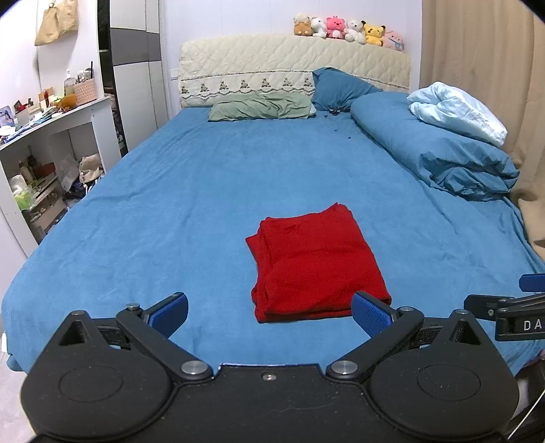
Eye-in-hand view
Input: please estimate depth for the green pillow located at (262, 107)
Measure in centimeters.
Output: The camera is 134.9 centimeters from the green pillow located at (262, 107).
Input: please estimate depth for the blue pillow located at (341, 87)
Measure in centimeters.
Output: The camera is 141.1 centimeters from the blue pillow located at (341, 87).
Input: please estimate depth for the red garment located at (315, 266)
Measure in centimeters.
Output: The camera is 44.0 centimeters from the red garment located at (315, 266).
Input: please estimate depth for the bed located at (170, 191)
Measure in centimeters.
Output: The camera is 72.0 centimeters from the bed located at (170, 191).
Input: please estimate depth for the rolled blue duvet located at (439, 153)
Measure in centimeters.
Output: The camera is 64.7 centimeters from the rolled blue duvet located at (439, 153).
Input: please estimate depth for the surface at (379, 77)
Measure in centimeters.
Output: The camera is 144.6 centimeters from the surface at (379, 77).
